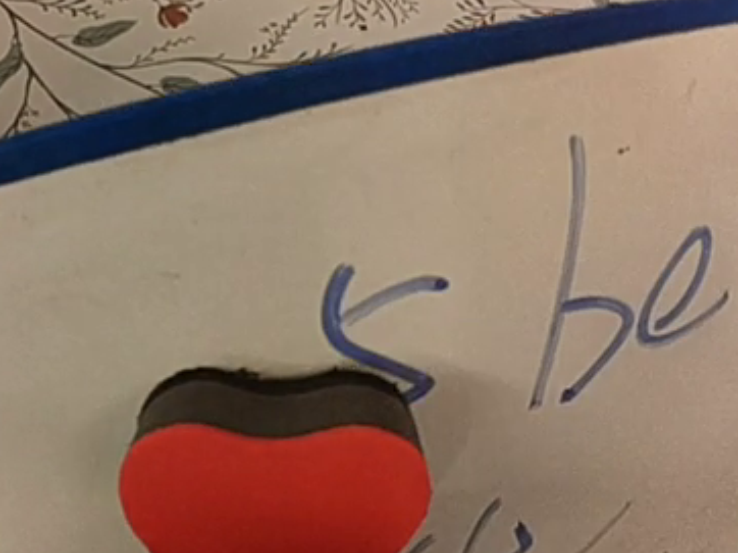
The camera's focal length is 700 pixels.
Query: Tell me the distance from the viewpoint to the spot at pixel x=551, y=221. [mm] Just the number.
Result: 97
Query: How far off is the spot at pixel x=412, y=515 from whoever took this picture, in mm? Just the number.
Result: 84
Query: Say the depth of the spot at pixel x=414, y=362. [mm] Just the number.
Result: 100
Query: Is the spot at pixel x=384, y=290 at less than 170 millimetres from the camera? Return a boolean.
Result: true
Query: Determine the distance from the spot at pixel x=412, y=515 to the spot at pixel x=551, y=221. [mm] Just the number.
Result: 44
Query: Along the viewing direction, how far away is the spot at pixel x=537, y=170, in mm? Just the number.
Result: 94
